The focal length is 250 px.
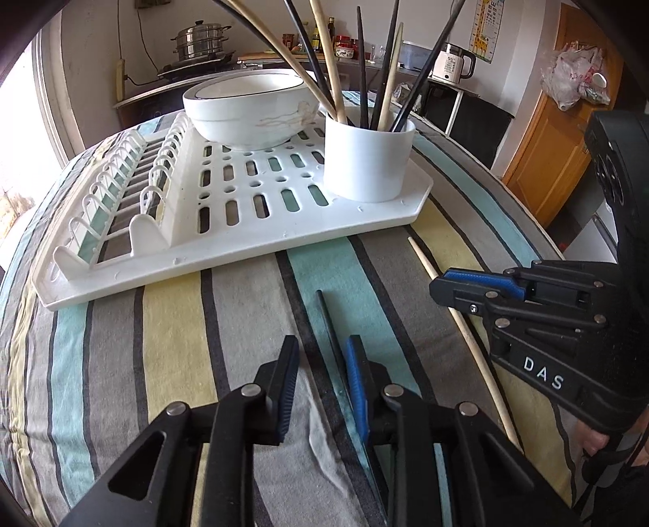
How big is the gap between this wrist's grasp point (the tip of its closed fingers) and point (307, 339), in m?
0.007

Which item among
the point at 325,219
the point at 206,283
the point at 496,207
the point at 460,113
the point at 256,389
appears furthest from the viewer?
the point at 460,113

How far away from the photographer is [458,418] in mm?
61

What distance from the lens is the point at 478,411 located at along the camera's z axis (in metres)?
0.06

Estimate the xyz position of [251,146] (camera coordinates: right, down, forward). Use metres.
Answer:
(-0.069, -0.134, 0.219)

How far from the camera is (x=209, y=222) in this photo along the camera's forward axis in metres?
0.17

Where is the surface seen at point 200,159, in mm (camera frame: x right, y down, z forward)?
(-130, -129, 224)

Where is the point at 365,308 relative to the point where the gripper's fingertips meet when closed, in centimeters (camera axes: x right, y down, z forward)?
(2.6, -1.7, 1.4)

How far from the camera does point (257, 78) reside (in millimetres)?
224

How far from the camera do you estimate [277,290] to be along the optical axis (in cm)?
14.7

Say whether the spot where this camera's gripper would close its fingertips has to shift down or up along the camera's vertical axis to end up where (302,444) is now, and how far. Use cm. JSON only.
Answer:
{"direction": "down", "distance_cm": 4.5}

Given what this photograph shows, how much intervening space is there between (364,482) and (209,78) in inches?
48.39

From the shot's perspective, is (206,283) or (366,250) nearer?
(206,283)

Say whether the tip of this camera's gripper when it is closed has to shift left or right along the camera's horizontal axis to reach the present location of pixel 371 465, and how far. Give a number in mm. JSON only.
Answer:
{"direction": "right", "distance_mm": 25}

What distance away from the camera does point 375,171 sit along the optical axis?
16.0cm

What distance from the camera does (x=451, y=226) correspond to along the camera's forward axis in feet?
0.65

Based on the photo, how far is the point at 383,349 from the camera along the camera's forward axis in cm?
13.1

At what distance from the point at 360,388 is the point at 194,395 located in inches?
3.41

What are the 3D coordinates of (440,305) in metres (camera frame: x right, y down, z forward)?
(0.078, 0.017, 0.149)

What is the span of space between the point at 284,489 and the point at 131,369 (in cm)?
10.8

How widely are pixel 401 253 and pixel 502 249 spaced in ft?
0.38

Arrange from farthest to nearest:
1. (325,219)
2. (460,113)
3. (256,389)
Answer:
1. (460,113)
2. (325,219)
3. (256,389)

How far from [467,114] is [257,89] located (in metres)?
1.67

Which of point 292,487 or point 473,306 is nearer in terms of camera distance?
point 292,487

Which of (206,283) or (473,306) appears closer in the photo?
(473,306)

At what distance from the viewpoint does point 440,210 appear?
209mm

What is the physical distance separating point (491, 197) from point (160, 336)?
347mm
